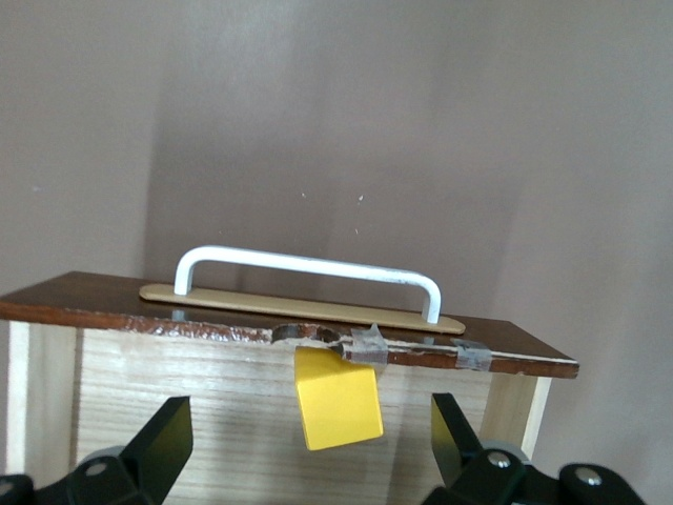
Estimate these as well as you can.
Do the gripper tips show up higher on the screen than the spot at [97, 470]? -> Yes.
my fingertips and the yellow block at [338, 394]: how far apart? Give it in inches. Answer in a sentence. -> Measured from the fingertips, the yellow block at [338, 394] is 2.9 inches away.
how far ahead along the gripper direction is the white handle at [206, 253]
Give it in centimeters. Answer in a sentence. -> Along where the gripper points, the separation between its tips and the white handle at [206, 253] is 7.8 centimeters.
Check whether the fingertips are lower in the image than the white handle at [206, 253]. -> Yes.
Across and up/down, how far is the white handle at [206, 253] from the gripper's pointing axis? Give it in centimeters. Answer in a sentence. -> To line the gripper up with the white handle at [206, 253] in its own frame, it should move 6.5 centimeters left and 5.2 centimeters up.
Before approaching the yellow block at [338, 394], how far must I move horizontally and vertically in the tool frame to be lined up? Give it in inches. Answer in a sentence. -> To center the yellow block at [338, 394] on the tool axis, the gripper moves 0.4 inches right and 1.1 inches down.
